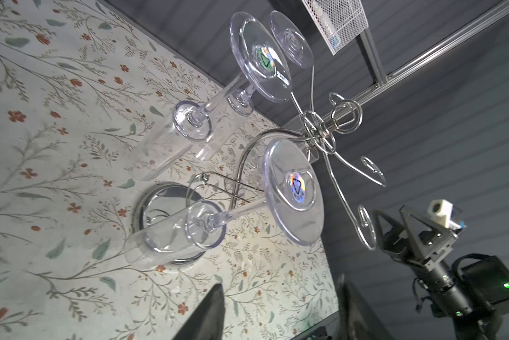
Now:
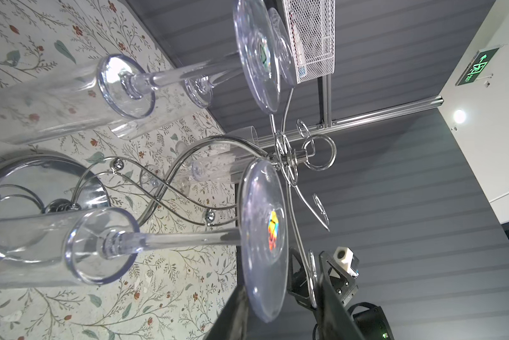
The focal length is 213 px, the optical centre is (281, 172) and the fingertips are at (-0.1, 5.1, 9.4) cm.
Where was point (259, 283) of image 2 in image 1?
[288, 224]
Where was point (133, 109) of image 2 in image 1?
[200, 135]
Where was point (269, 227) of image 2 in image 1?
[292, 185]
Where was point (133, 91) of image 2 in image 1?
[195, 122]
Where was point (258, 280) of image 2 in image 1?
[287, 222]
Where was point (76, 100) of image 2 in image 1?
[171, 142]
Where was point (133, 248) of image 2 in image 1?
[222, 222]
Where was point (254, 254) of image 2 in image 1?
[280, 206]
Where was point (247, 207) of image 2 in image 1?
[265, 175]
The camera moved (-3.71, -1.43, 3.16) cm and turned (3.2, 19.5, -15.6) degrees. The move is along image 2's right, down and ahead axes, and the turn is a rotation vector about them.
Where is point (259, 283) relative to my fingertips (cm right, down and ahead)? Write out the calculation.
In image 1: (288, 224)
Lens distortion: small
Without the rotation = (288, 224) rotated by (-3.2, -19.5, 15.6) degrees = (196, 230)
Shift in x = 196 - 259 = -63 px
Pixels from centre = 196 - 281 = -85 px
Depth = (focal length × move right - pixels from centre × move ahead) / shift = (213 × (-3.71) - (-85) × 3.16) / (-63) = (-790.23 - (-268.6)) / (-63) = -521.63 / (-63) = 8.3 cm
Right of the camera ≈ -0.9 cm
Down from the camera ≈ 4.0 cm
Offset = (right, down, depth) - fingertips = (-0.9, 4.0, 8.3) - (-0.1, 5.1, 9.4) = (-0.8, -1.1, -1.1) cm
Between the fingers? maybe
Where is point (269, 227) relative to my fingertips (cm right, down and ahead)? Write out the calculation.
In image 1: (292, 185)
Lens distortion: small
Without the rotation = (292, 185) rotated by (-3.2, -19.5, 15.6) degrees = (213, 190)
Shift in x = 213 - 269 = -56 px
Pixels from centre = 213 - 281 = -68 px
Depth = (focal length × move right - pixels from centre × move ahead) / shift = (213 × (-3.71) - (-68) × 3.16) / (-56) = (-790.23 - (-214.88)) / (-56) = -575.35 / (-56) = 10.3 cm
Right of the camera ≈ -0.6 cm
Down from the camera ≈ 2.5 cm
Offset = (right, down, depth) - fingertips = (-0.6, 2.5, 10.3) - (-0.1, 5.1, 9.4) = (-0.5, -2.6, 0.9) cm
Between the fingers? no
